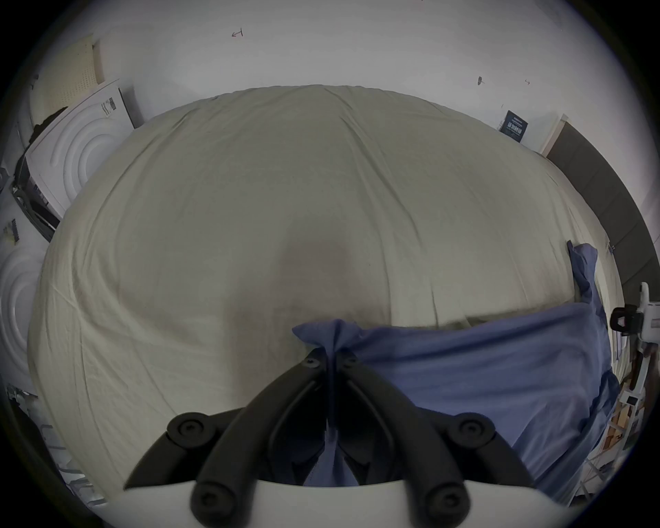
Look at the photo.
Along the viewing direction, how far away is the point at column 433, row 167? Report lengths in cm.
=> around 21 centimetres
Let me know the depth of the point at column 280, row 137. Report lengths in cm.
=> around 23 centimetres
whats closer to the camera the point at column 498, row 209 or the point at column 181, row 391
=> the point at column 181, row 391
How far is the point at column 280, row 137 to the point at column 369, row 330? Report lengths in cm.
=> around 26 centimetres
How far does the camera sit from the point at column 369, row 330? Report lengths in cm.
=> around 12 centimetres
